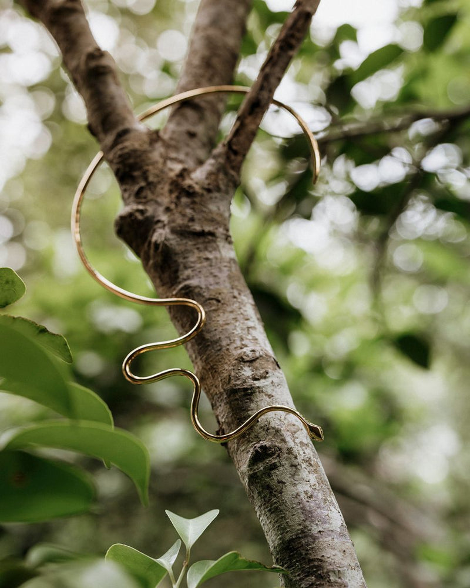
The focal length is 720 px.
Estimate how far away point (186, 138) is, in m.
0.454
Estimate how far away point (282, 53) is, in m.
0.386
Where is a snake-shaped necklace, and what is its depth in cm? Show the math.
Position in the image: (189, 303)
Edge pixels: (165, 100), (204, 438)
Size in pixels = √((204 − 165)² + (438 − 100)²) = 340 px
Physical size ≈ 17.5 cm
Depth = focal length × physical size / size in pixels = 720 × 17.5 / 340 = 37.1 cm
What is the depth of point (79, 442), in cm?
27.1
